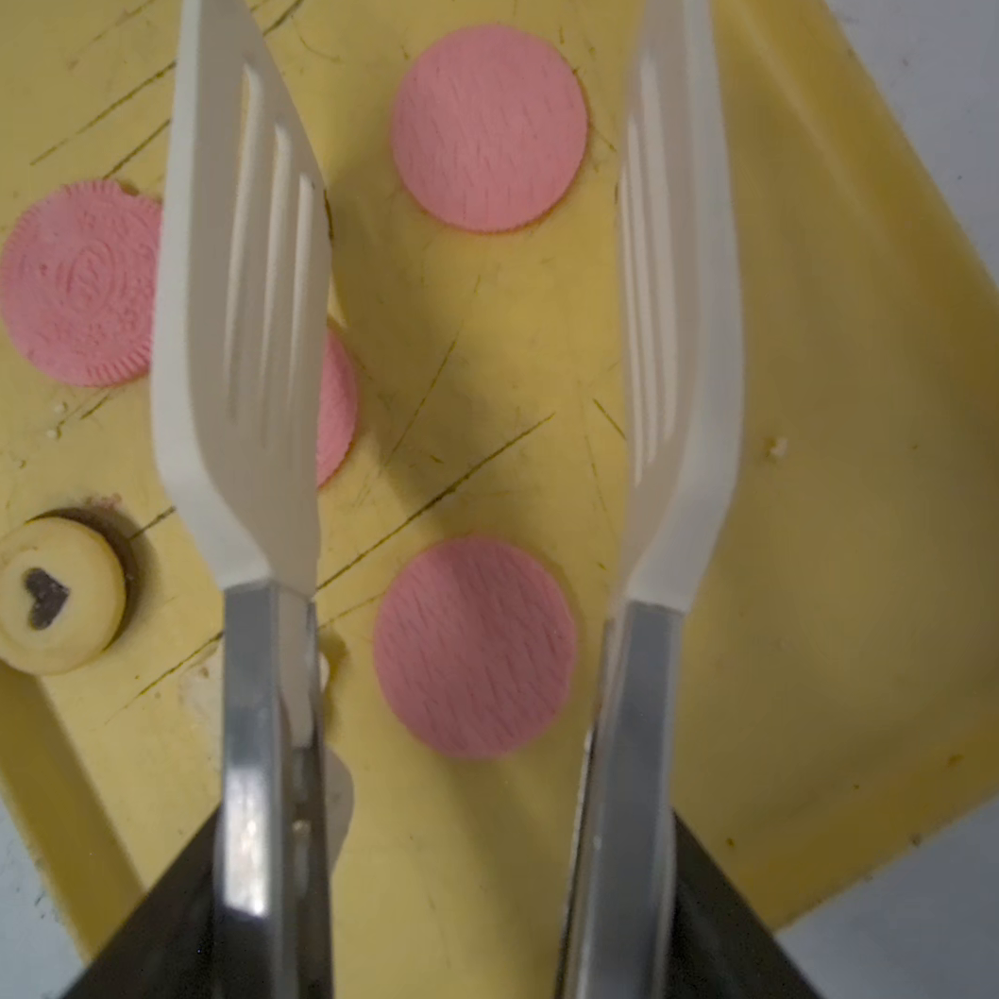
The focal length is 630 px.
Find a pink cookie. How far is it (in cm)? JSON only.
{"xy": [488, 114], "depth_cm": 13.9}
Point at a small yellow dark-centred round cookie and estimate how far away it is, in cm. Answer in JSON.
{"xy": [47, 583], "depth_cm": 13.2}
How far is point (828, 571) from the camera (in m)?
0.136
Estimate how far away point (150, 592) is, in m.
0.140
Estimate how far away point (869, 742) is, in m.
0.134
